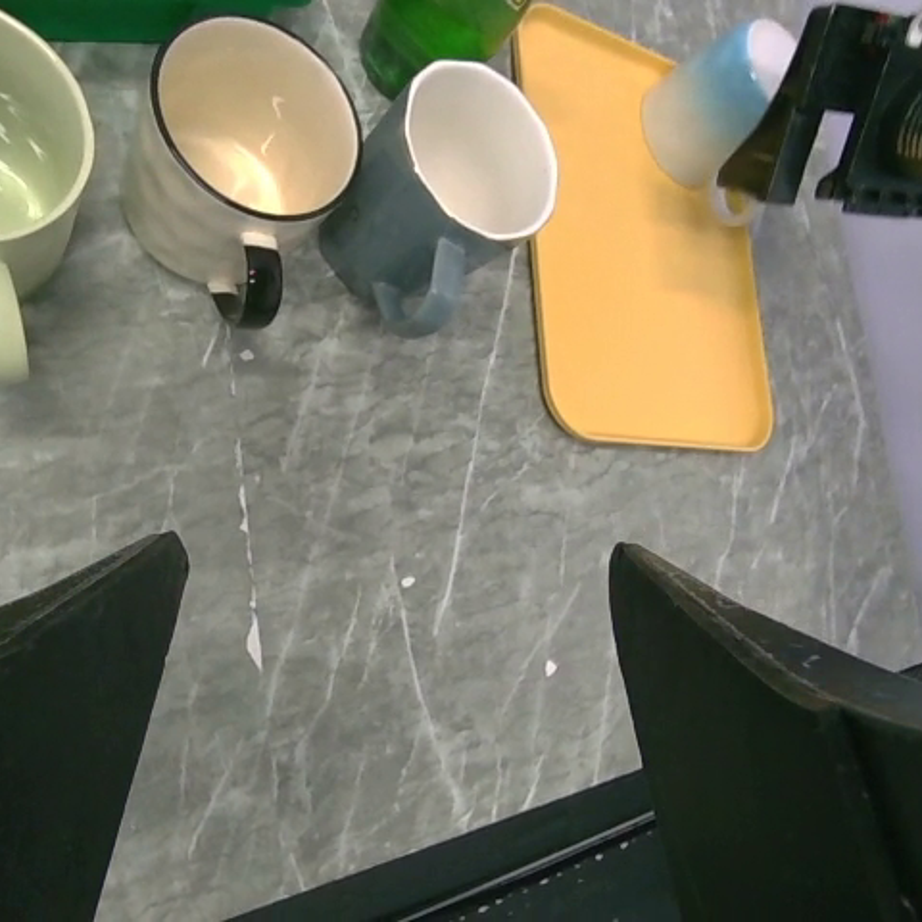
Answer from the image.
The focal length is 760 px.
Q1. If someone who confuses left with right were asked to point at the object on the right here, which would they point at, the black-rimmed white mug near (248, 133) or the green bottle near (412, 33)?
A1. the black-rimmed white mug

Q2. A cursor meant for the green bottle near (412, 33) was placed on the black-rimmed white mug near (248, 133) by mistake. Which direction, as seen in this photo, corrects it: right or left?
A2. right

